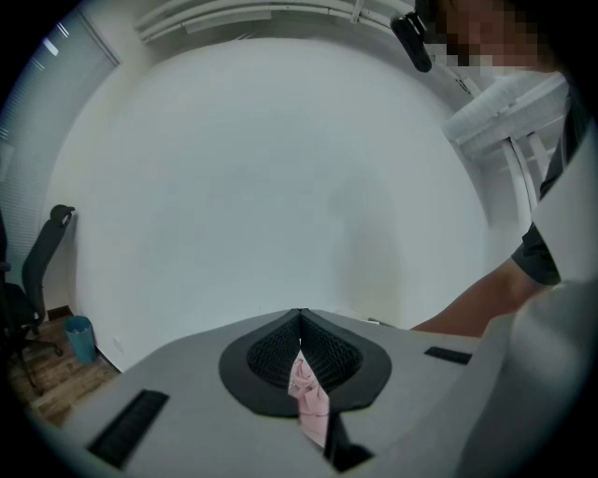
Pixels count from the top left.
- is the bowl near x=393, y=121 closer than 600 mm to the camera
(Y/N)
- no bowl visible
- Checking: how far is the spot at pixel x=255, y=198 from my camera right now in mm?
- 331 mm
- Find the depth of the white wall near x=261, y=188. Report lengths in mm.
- 334 mm
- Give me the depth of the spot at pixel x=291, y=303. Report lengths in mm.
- 329 mm
